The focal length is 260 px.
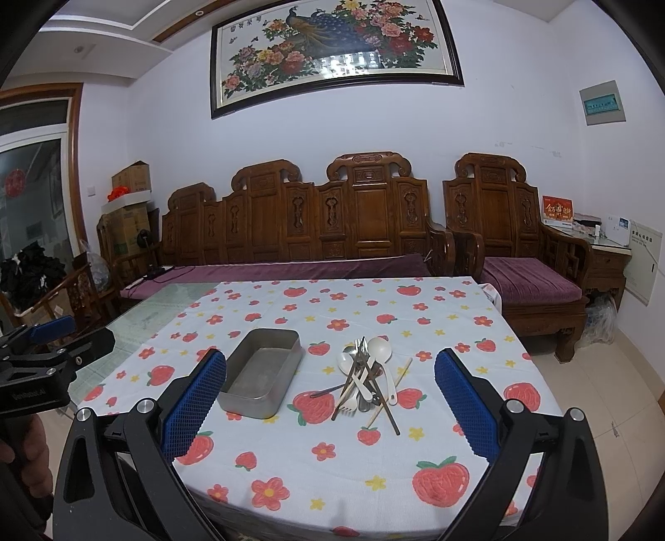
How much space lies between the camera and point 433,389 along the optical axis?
40.7cm

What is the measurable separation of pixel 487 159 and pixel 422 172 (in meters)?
0.45

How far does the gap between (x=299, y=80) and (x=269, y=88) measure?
224 millimetres

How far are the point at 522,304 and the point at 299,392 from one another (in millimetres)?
957

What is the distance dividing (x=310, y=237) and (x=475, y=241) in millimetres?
1000

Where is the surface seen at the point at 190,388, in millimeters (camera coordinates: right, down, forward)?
(-52, 40, 78)

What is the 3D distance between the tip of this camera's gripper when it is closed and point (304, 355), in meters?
0.44

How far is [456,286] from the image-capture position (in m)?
0.79

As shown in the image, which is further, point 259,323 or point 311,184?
point 311,184

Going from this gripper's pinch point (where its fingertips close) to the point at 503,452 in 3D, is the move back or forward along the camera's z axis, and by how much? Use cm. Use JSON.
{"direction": "back", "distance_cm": 8.4}

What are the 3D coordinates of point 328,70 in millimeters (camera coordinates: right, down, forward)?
(-14, -1390, 1276)

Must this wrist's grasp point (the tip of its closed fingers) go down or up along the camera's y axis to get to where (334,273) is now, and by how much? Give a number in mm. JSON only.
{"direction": "up", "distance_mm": 76}

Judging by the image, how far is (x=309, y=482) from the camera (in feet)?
0.88

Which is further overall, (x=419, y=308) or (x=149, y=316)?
(x=149, y=316)

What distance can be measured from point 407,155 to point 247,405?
60.90 inches

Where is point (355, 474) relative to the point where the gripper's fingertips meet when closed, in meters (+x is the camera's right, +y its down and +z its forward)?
(0.033, 0.227, 0.147)

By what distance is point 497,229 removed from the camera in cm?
133.7

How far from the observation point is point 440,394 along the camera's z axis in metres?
0.39

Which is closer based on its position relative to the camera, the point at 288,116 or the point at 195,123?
the point at 288,116

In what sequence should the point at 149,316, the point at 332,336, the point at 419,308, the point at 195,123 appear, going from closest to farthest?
the point at 332,336 < the point at 419,308 < the point at 149,316 < the point at 195,123

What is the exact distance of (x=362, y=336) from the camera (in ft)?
1.96

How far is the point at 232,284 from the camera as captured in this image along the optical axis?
3.334 ft

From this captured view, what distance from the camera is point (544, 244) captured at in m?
1.18

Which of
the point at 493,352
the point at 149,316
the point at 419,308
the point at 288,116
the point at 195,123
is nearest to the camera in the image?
the point at 493,352

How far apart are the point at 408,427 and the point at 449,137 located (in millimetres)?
1600

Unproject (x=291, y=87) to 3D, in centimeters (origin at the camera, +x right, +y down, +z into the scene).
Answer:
(-26.4, -130.7, 135.8)

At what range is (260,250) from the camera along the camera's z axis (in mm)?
1686
